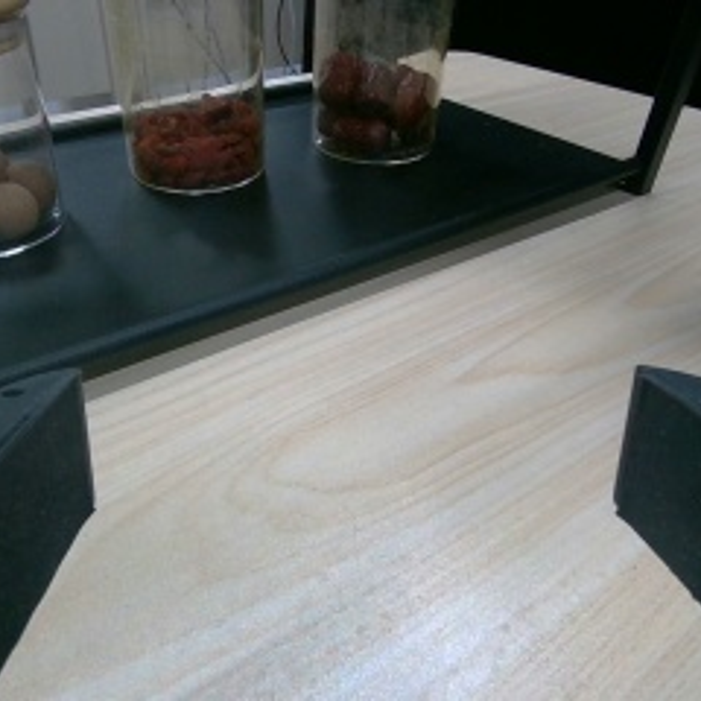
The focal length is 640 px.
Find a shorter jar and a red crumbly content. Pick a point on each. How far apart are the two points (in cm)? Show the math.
Shorter jar: pixel (378, 36), depth ≈ 28.3 cm
Red crumbly content: pixel (197, 138), depth ≈ 27.4 cm
Difference in the image plane ≈ 9.4 cm
Depth difference = 28.3 − 27.4 = 0.9 cm
Total distance = √(difference in the image plane² + depth difference²) = √(9.4² + 0.9²) = 9.4 cm
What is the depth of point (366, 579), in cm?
14.3
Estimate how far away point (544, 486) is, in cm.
16.6
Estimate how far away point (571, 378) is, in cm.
20.1
